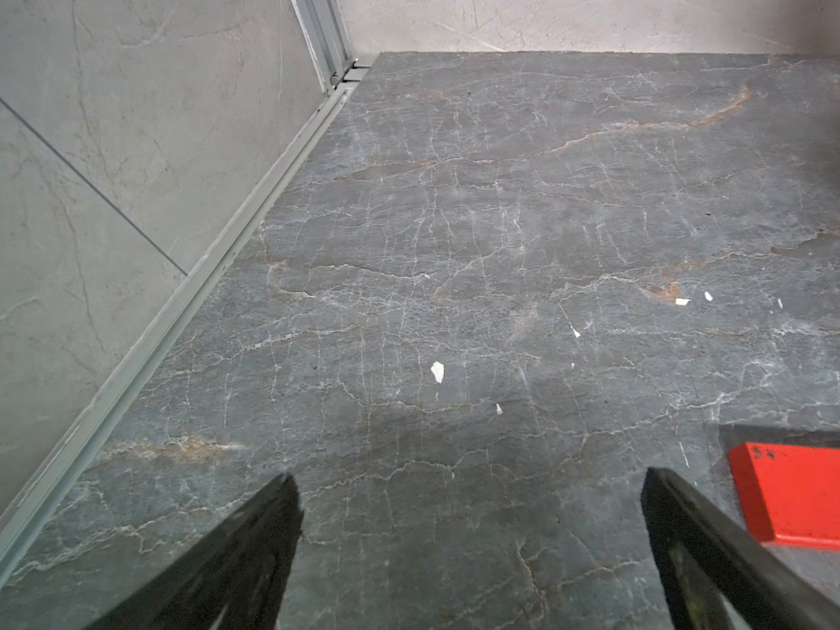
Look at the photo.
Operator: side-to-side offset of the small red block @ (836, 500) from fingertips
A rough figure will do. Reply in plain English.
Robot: To line the gripper up with the small red block @ (836, 500), it needs to move 13 cm right.
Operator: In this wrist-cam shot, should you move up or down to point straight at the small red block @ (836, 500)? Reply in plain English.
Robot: To line up on the small red block @ (836, 500), the camera view shows the gripper should go down.
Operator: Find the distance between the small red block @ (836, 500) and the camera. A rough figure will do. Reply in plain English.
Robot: The distance between the lens and the small red block @ (836, 500) is 12 cm.
